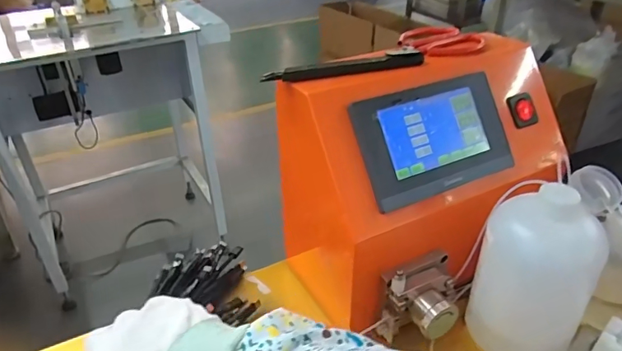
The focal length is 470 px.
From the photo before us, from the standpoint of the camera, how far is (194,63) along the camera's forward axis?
1209mm

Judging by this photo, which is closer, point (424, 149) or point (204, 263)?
point (424, 149)

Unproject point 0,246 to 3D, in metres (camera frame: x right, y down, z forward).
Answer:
(-1.003, 0.230, 1.508)

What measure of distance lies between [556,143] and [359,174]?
20.8cm

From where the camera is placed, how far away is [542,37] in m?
2.05

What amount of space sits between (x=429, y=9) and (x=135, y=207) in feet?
5.67

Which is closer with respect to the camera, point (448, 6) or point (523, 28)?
point (523, 28)

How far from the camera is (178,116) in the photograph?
5.241 feet

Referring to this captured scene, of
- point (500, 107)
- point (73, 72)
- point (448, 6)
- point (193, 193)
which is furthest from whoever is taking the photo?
point (448, 6)

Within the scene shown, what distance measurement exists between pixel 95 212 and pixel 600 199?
168.2 cm

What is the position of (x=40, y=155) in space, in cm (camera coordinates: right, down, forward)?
(-128.1, -9.6, 221.4)

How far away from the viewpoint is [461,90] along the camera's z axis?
389 mm

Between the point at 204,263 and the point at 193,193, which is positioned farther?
the point at 193,193

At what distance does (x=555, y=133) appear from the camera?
0.43 m

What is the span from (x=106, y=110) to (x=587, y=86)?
1.66 meters

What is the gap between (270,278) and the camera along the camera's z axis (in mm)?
457

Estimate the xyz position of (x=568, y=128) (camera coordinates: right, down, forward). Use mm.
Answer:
(997, -180, 1806)

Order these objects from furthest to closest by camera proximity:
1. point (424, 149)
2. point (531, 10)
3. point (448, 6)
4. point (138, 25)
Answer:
point (448, 6)
point (531, 10)
point (138, 25)
point (424, 149)

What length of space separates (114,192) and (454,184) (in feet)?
5.25

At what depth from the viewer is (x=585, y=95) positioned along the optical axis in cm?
172.4

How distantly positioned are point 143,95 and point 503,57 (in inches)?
48.52

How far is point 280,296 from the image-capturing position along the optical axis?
1.431 ft

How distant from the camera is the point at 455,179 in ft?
1.22
